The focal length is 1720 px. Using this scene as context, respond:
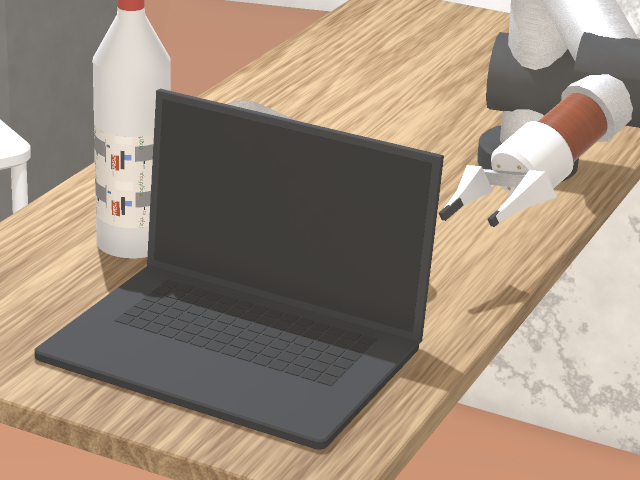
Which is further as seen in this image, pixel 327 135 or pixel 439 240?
pixel 439 240

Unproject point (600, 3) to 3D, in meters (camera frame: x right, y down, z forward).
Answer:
(0.333, -0.281, 2.045)

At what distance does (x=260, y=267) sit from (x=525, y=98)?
0.497 meters

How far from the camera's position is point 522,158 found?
1.912 meters

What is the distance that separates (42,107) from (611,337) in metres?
1.324

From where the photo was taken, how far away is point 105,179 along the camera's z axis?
78.45 inches

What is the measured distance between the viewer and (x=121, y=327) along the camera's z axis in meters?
1.856

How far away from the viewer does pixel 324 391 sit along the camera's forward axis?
1755mm

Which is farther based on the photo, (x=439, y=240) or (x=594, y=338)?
(x=594, y=338)

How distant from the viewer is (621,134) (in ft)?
7.950

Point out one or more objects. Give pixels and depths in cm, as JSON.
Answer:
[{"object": "bottle", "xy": [126, 128], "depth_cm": 195.3}]

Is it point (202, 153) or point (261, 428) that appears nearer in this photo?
point (261, 428)

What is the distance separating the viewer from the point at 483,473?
119.08 inches

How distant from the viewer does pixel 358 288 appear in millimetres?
1868

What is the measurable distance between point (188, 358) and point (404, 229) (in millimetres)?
265

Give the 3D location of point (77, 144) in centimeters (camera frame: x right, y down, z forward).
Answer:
(-53.2, -21.0, 378.2)

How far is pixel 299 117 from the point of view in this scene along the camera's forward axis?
2433mm

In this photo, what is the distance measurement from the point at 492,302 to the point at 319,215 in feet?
0.794
